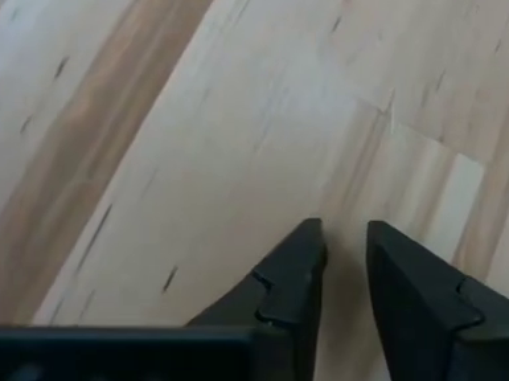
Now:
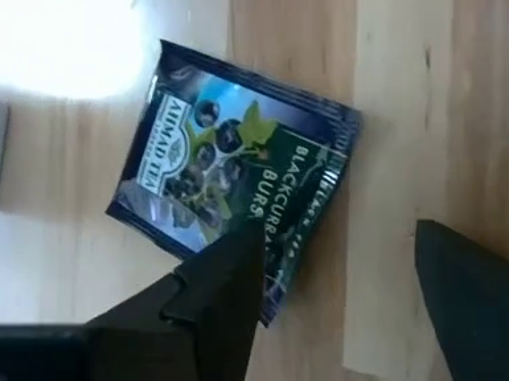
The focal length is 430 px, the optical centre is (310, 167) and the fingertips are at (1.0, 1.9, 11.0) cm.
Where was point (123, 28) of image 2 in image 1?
out of view
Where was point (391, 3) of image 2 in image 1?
out of view
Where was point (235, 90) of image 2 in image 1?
out of view
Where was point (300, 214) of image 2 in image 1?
out of view
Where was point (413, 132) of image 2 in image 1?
[4, 130]
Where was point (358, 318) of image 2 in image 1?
out of view
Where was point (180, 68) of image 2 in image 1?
out of view
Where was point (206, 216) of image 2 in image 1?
out of view
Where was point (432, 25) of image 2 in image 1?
[83, 40]
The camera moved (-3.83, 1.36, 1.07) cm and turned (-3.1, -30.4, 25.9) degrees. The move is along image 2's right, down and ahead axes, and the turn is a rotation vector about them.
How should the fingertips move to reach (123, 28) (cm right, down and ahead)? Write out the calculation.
Match in image 1: out of view, so can't triangulate
Estimated depth: about 15.8 cm
Right of the camera = (x - centre x) * depth / focal length = (123 - 310) * 15.8 / 430 = -6.9 cm
Down from the camera = (y - centre y) * depth / focal length = (28 - 167) * 15.8 / 430 = -5.1 cm
From the fingertips = (right, down, depth) - fingertips = (-6.9, -5.1, 15.8) - (1.0, 1.9, 11.0) = (-7.9, -7.0, 4.8) cm
Between the fingers? no
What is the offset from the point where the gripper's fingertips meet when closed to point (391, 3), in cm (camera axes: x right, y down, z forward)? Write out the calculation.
Match in image 1: out of view, so can't triangulate
Estimated depth: about 11.5 cm
Right of the camera = (x - centre x) * depth / focal length = (391 - 310) * 11.5 / 430 = 2.2 cm
Down from the camera = (y - centre y) * depth / focal length = (3 - 167) * 11.5 / 430 = -4.4 cm
From the fingertips = (right, down, depth) - fingertips = (2.2, -4.4, 11.5) - (1.0, 1.9, 11.0) = (1.2, -6.3, 0.5) cm
Between the fingers? no
